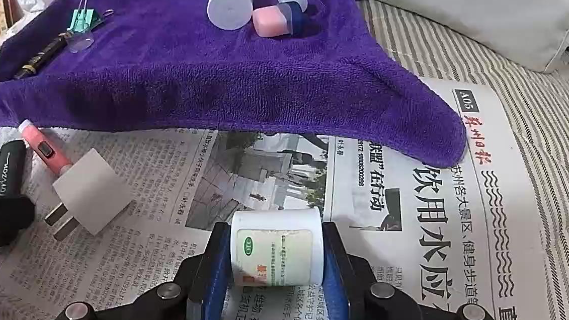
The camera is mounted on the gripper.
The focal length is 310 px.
Which of the white roll @ 276,248 and the pink pen is at the front, depth-wise? Answer in a sentence.
The white roll is closer to the camera.
Hey, how wide's the white roll @ 276,248? Answer in a sentence.
That'd be about 3.1 centimeters.
How far is the white roll @ 276,248 away from the pink pen @ 50,155? Tell me briefly.
About 13.6 centimeters.
